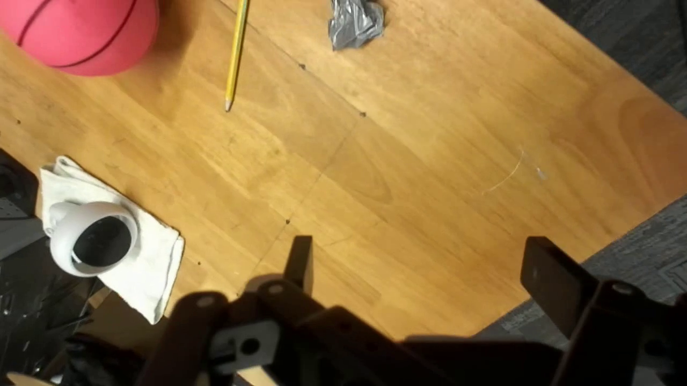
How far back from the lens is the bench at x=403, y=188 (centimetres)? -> 37.4 cm
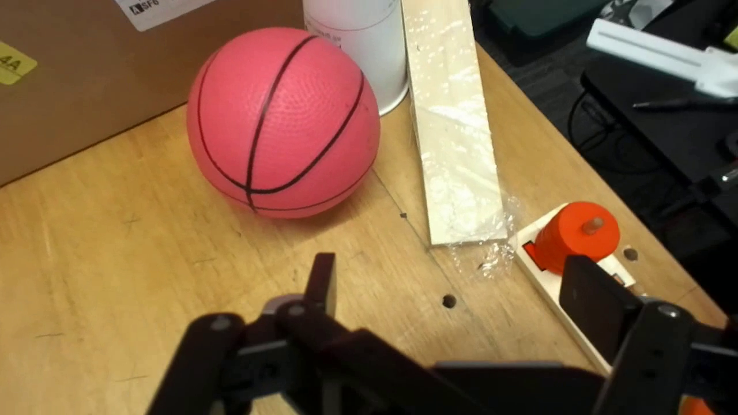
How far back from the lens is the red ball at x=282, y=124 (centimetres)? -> 21.9 cm
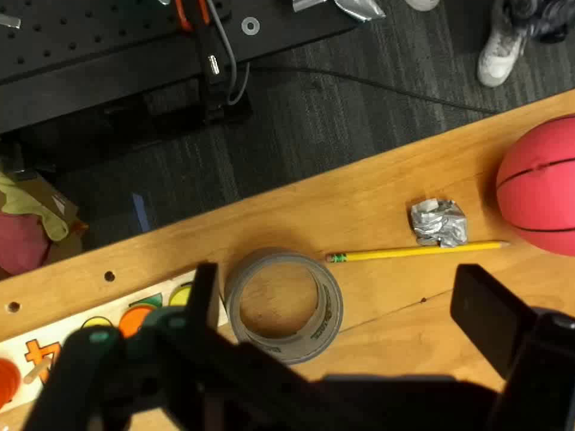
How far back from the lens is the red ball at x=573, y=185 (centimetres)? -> 35.4 cm
